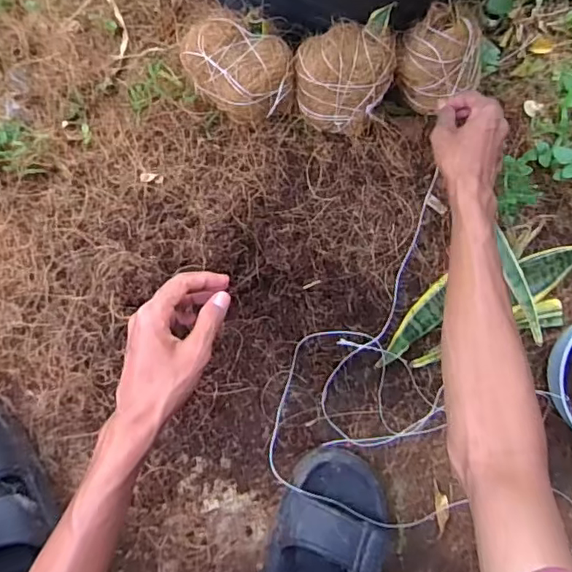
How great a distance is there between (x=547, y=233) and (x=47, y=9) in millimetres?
623

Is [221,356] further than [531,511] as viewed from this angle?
Yes

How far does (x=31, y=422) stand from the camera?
0.587 meters

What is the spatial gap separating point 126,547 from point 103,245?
313 millimetres

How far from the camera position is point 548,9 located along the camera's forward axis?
2.130 feet

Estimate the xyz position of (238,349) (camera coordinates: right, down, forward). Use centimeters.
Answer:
(-5.0, 6.6, 59.7)

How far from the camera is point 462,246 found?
46.1cm

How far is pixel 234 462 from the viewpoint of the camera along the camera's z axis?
0.604 meters

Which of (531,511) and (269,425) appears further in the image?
(269,425)

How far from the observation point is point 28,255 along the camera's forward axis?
56.7 centimetres

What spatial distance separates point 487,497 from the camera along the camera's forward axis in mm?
352

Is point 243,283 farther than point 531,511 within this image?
Yes

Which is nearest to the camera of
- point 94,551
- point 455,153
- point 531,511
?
point 531,511

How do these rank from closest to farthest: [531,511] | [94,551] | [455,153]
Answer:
[531,511], [94,551], [455,153]

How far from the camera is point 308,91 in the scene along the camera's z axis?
1.759ft

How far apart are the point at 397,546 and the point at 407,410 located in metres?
0.146

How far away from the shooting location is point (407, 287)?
1.989 feet

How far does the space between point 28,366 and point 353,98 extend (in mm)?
434

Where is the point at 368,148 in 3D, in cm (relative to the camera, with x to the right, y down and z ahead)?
(9.4, -15.8, 60.0)

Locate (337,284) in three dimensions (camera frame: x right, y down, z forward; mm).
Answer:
(56, -4, 581)

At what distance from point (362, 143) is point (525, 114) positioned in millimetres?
211

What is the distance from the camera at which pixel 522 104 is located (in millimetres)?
629

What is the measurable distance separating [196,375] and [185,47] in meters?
0.339
